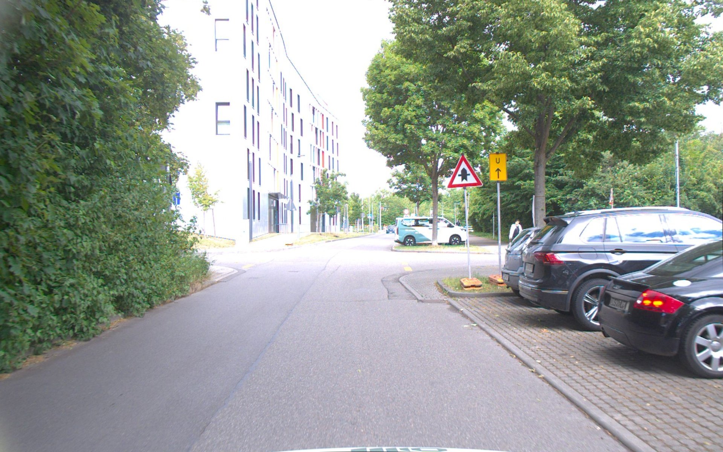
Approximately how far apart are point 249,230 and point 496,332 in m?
34.0

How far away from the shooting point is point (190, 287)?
12.5 meters

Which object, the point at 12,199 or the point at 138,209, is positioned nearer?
the point at 12,199

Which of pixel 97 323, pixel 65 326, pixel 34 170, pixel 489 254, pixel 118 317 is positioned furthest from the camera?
pixel 489 254

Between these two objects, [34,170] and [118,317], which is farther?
[118,317]

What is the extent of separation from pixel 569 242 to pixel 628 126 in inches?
309

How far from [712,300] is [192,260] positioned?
10610 millimetres

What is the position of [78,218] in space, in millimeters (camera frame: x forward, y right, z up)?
(7331, -3477, 47)

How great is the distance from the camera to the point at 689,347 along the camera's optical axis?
5951 millimetres

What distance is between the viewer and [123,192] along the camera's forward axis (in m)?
9.09

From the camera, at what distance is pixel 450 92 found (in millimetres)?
15071

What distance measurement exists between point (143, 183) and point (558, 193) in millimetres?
31301

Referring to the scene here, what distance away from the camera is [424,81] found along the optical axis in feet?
48.6

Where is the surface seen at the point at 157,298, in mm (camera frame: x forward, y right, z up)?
(10390, -3585, -1239)

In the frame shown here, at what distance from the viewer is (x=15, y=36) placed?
5442 millimetres

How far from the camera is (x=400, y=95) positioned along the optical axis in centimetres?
3400

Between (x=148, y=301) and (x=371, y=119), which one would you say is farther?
(x=371, y=119)

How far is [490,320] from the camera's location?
9.92 m

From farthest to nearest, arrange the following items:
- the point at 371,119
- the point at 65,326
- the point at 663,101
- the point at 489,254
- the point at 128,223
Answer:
the point at 371,119
the point at 489,254
the point at 663,101
the point at 128,223
the point at 65,326

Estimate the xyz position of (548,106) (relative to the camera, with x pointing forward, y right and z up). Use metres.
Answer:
(14.64, 4.36, 2.66)

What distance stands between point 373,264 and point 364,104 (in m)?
15.0

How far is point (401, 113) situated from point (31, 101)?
28.3 metres

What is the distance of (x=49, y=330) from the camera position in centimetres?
668
